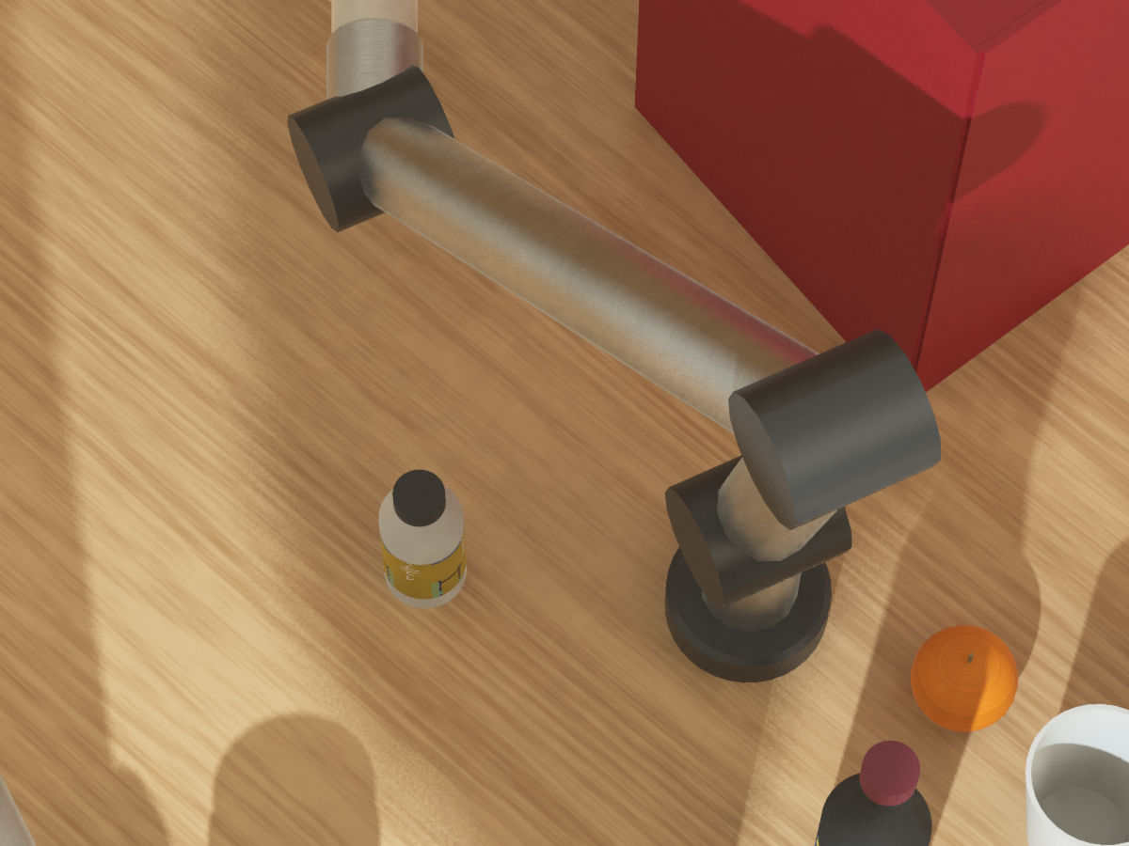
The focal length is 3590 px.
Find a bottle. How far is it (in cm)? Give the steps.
Position in the image: (422, 540)
Endpoints: (381, 541), (464, 535)
Size in the image = √((464 − 381)² + (541 − 535)²) = 83 px
Actual size ≈ 4.7 cm
Depth = focal length × actual size ÷ size in the image = 3590 × 4.7 ÷ 83 = 203.3 cm
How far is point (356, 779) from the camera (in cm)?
208.8
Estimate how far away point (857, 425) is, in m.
1.738
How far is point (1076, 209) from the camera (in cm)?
210.5
